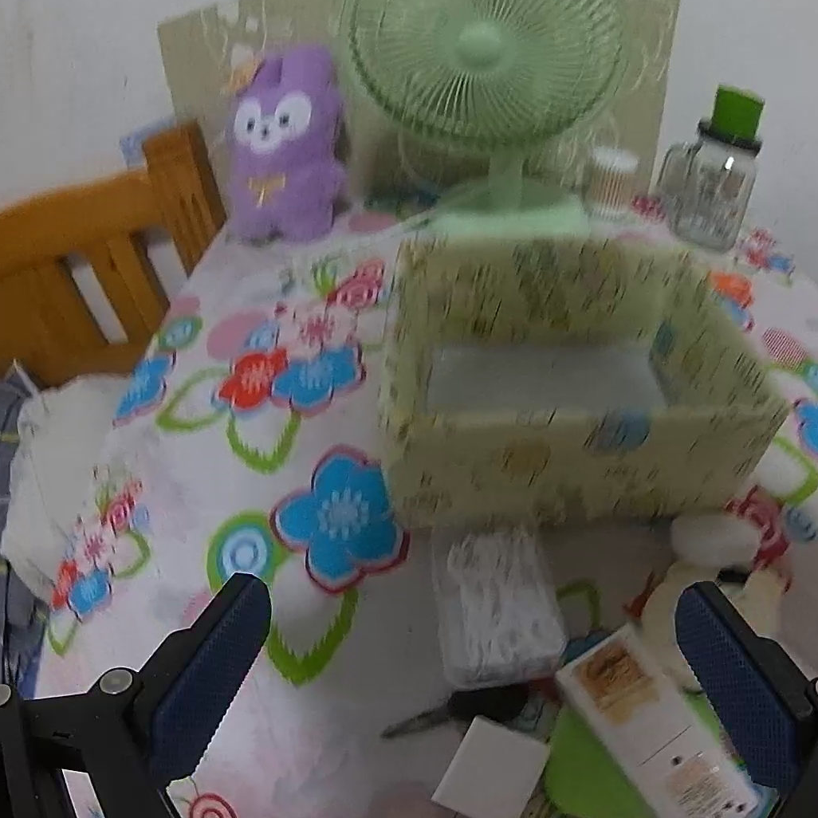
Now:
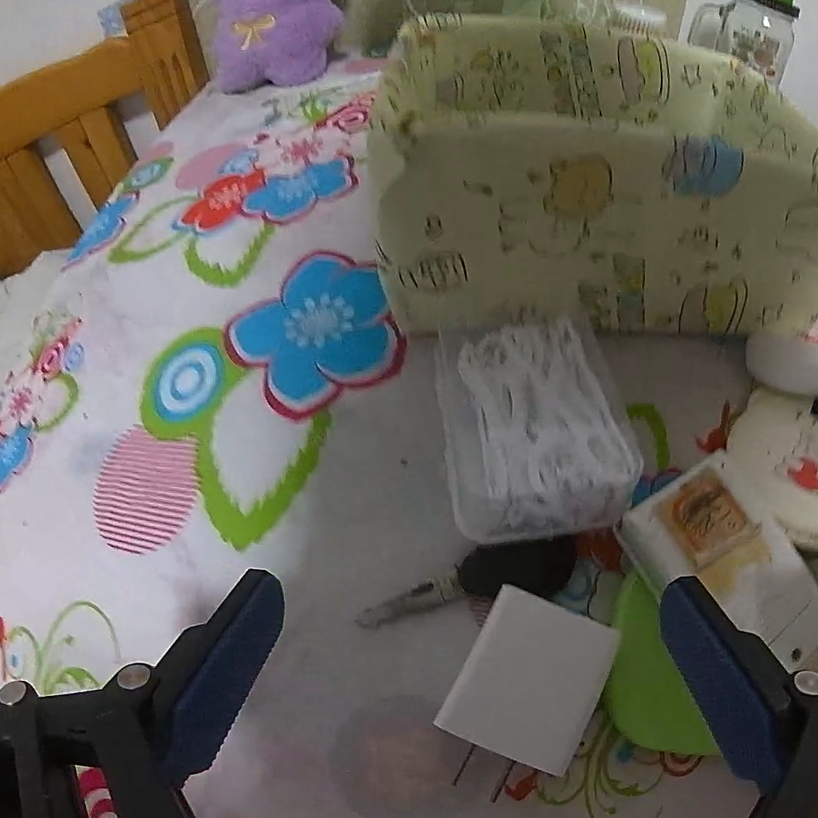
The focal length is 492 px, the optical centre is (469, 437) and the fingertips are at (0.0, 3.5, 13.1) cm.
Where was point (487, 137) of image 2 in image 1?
[460, 438]
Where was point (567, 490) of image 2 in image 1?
[516, 659]
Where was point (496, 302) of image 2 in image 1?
[474, 514]
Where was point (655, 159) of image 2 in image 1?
[580, 437]
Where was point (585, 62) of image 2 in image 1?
[552, 271]
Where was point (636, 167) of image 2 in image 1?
[567, 443]
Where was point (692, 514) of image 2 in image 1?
[601, 671]
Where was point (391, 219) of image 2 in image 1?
[396, 478]
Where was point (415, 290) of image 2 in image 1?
[415, 511]
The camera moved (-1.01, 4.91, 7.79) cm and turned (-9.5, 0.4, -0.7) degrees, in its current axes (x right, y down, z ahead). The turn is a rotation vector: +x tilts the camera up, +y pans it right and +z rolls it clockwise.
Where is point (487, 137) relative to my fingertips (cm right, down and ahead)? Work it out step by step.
Same point in image 1: (460, 438)
Lens distortion: too large to triangulate
Estimated depth ≈ 11.5 cm
Right of the camera ≈ 0.5 cm
Down from the camera ≈ -8.1 cm
Offset = (right, down, depth) − fingertips = (0.5, -8.1, 11.5) − (0.0, 3.5, 13.1) = (0.5, -11.6, -1.6) cm
Between the fingers? no
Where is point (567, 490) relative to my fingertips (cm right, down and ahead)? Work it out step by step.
Same point in image 1: (516, 659)
Lens distortion: too large to triangulate
Estimated depth ≈ 14.1 cm
Right of the camera = (x − centre x) × depth / focal length = (567 − 469) × 14.1 / 492 = 2.8 cm
Down from the camera = (y − centre y) × depth / focal length = (490 − 437) × 14.1 / 492 = 1.5 cm
Offset = (right, down, depth) − fingertips = (2.8, 1.5, 14.1) − (0.0, 3.5, 13.1) = (2.8, -2.0, 1.0) cm
Between the fingers? maybe
